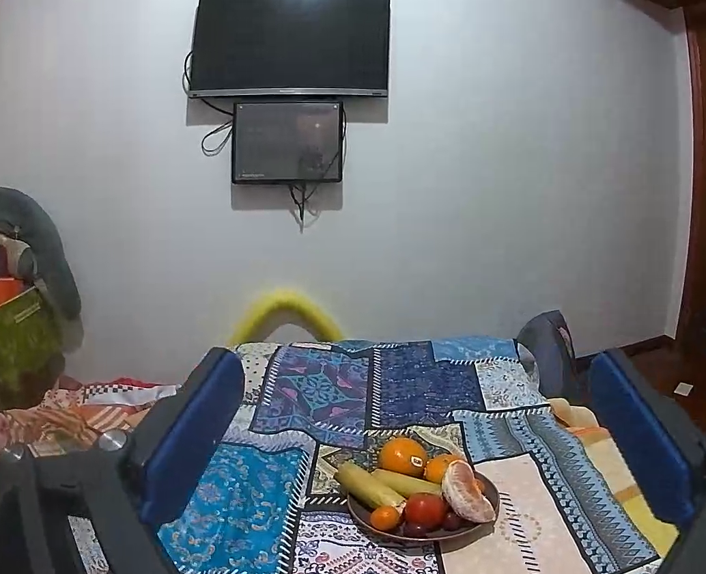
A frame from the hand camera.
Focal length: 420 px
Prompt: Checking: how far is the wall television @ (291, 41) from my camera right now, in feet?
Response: 4.2 feet

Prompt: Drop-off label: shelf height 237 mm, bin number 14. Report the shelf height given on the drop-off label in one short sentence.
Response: The shelf height is 237 mm.

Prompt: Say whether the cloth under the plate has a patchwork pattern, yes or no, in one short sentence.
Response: Yes, the cloth under the plate has a patchwork pattern.

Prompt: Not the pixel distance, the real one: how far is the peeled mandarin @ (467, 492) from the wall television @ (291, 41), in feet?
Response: 4.7 feet

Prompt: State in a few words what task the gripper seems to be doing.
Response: Reaching for fruit on a plate

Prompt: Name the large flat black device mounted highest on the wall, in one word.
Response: Television

